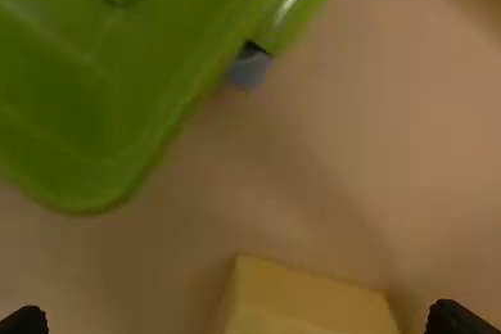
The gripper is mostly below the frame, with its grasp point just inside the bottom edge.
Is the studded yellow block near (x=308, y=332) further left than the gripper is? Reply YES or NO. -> NO
